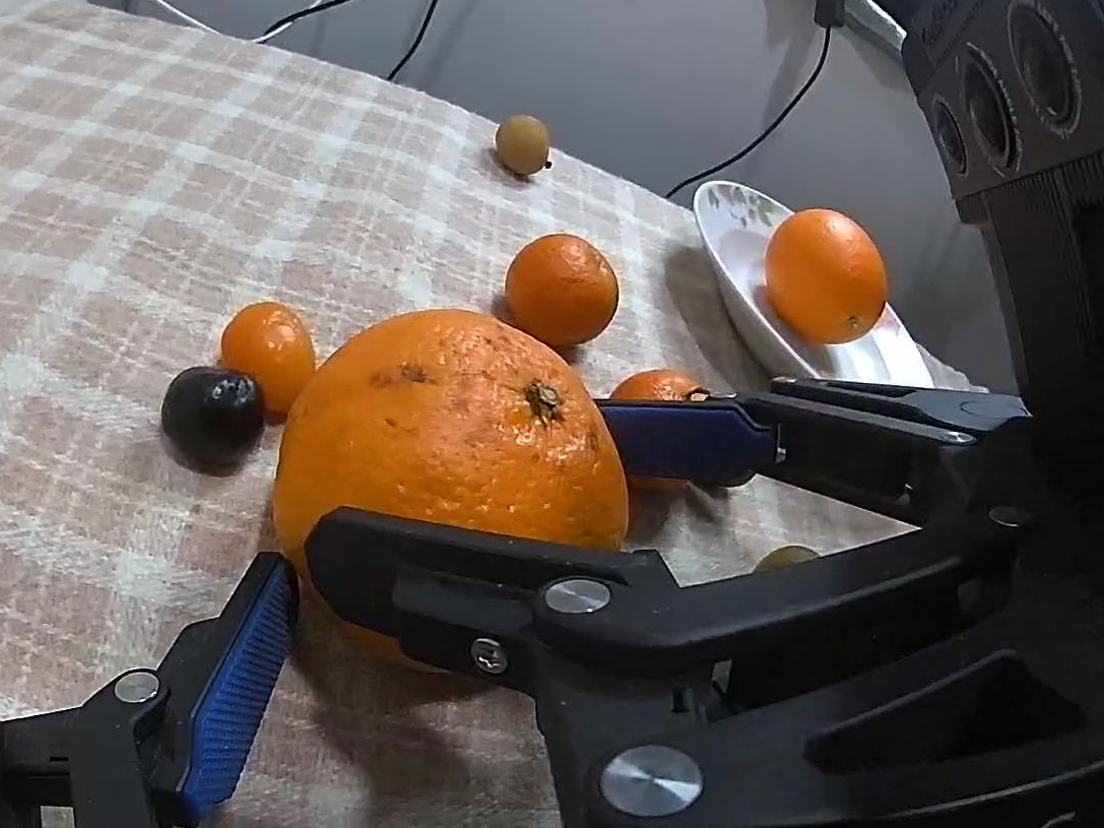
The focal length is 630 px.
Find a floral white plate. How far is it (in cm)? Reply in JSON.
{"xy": [735, 217], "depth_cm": 31.1}
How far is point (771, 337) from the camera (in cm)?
22.4
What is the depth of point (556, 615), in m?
0.060
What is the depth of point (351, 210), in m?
0.219
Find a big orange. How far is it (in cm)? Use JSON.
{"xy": [453, 419], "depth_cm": 10.1}
